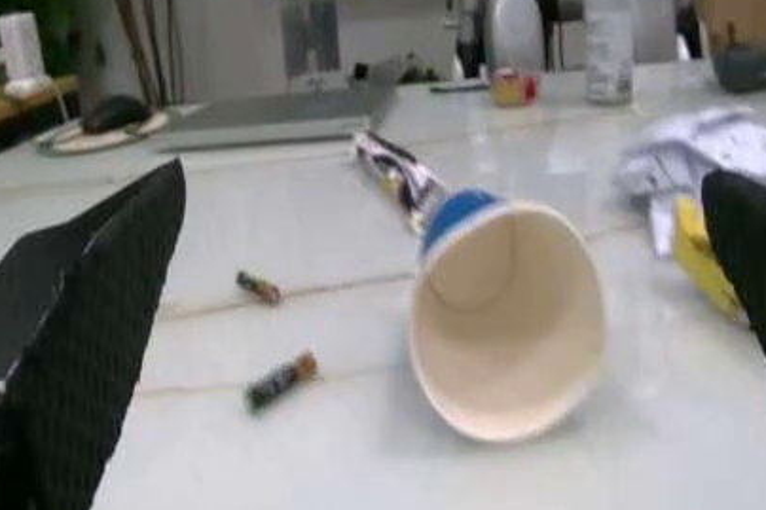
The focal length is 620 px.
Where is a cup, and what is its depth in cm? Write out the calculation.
Position in the image: (509, 302)
Opposite edges: (412, 304), (604, 336)
Size in pixels = sqrt((604 - 412)^2 + (336 - 304)^2) = 195 px
Real size ≈ 9.1 cm
Depth = focal length * real size / size in pixels = 620 * 9.1 / 195 = 28.9 cm
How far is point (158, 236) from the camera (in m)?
0.108
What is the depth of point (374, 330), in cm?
38.3
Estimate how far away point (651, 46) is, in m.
1.030
